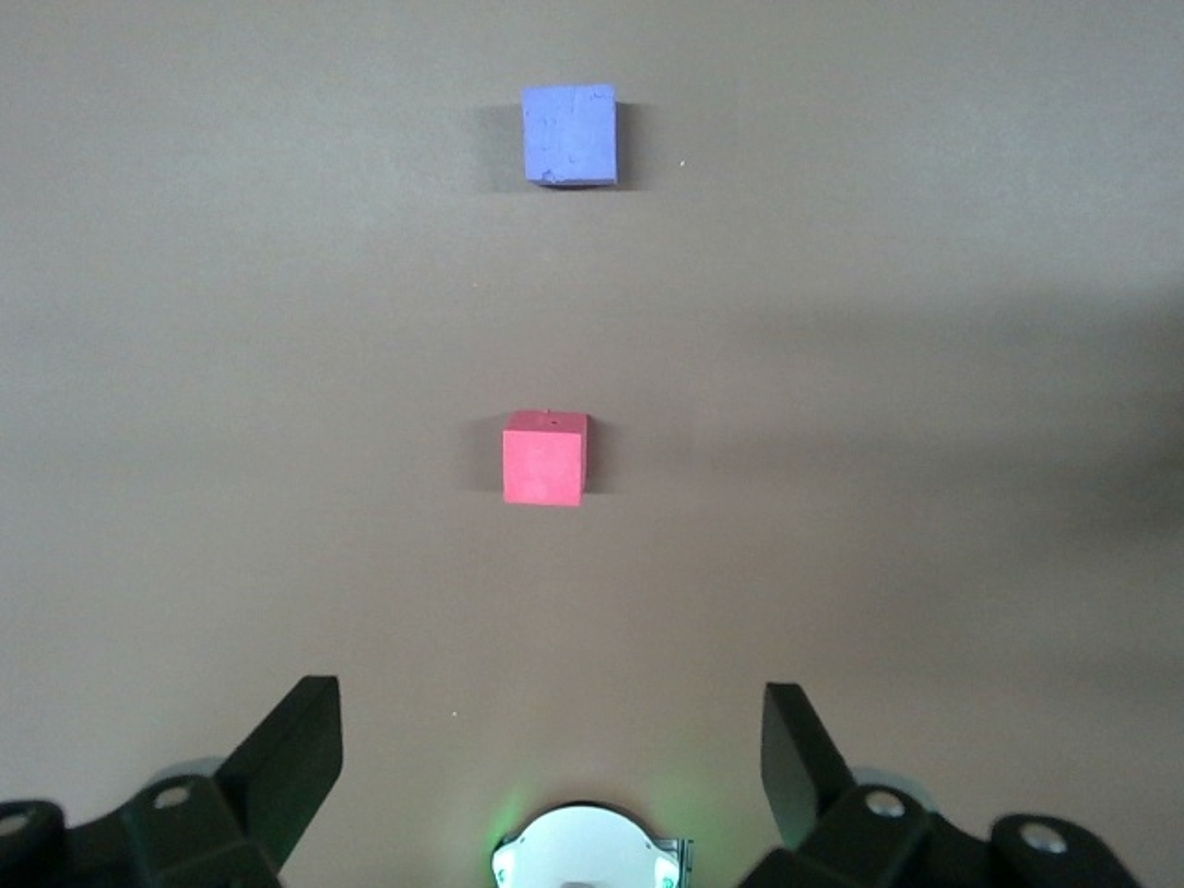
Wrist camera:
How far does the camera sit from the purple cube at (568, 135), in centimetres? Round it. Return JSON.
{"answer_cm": 48}
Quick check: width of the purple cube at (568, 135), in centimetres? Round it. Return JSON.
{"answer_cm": 6}
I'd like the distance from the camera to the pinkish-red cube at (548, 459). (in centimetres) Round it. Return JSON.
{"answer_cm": 55}
